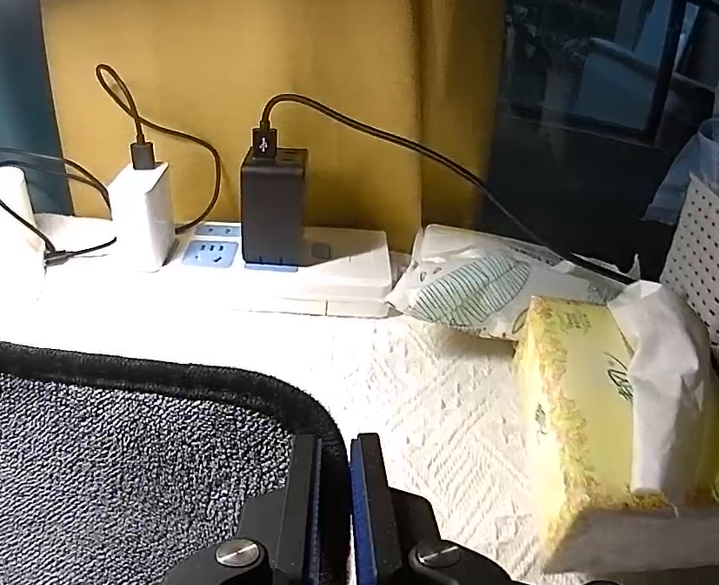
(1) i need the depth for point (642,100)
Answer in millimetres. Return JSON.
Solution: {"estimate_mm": 1911}
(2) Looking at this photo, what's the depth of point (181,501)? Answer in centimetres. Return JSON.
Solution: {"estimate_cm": 11.8}
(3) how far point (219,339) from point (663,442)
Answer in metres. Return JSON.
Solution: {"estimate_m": 0.242}
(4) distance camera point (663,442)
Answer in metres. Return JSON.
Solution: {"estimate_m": 0.154}
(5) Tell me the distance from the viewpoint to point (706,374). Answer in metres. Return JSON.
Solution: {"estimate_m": 0.176}
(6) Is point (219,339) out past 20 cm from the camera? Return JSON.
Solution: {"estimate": true}
